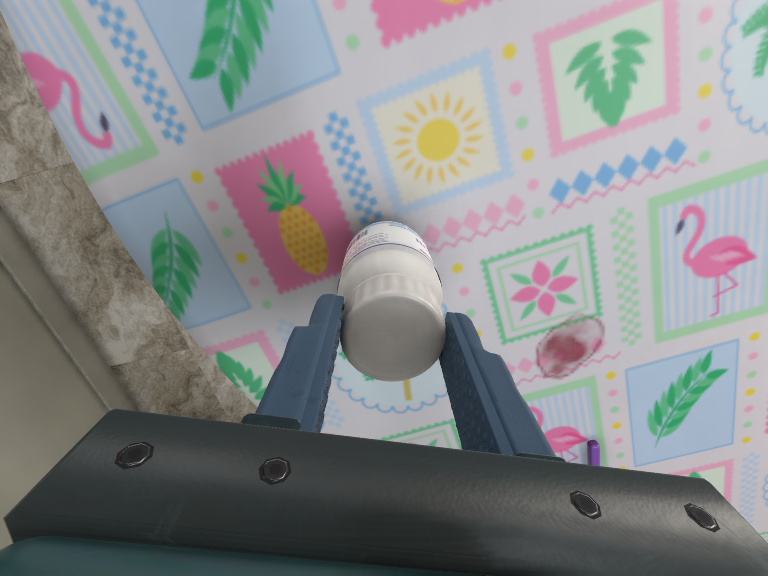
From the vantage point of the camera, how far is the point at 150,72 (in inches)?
7.97

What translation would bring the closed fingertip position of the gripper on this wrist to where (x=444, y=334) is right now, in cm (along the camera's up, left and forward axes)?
(-0.3, -2.0, -1.2)

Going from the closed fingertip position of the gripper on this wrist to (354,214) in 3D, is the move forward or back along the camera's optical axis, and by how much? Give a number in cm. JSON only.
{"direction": "forward", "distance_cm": 8.4}

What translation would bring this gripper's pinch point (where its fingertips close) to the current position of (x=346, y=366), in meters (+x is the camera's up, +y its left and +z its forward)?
(-0.048, 0.034, 0.134)

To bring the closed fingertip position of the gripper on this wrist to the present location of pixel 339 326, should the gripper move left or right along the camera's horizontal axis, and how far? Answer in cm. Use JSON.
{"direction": "left", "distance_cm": 1.9}

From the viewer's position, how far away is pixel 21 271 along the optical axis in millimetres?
995

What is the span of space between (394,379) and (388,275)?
1.71 inches

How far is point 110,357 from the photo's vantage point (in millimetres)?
1186

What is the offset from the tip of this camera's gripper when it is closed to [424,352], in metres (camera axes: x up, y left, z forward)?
(-0.011, -0.013, -0.009)

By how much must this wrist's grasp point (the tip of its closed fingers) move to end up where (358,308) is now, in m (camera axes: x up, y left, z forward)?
(0.008, 0.013, -0.018)

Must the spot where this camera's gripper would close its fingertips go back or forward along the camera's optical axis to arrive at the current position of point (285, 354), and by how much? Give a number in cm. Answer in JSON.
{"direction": "back", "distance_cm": 4.9}

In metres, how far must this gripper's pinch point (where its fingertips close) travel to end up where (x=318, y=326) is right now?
0.042

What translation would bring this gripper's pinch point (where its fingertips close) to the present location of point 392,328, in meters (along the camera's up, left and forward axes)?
(0.000, 0.000, -0.014)

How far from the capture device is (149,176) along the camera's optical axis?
0.225 meters

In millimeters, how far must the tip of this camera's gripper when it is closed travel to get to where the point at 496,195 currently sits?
131

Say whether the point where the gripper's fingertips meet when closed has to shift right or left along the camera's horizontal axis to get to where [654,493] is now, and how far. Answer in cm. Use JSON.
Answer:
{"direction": "right", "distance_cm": 4.4}

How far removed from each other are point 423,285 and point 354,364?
43 mm

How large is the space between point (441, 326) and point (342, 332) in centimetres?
3.9

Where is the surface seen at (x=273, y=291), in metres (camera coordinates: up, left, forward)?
(-0.003, 0.081, 0.258)

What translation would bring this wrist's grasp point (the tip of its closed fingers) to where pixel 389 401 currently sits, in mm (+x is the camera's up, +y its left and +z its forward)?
(-81, -1, 148)
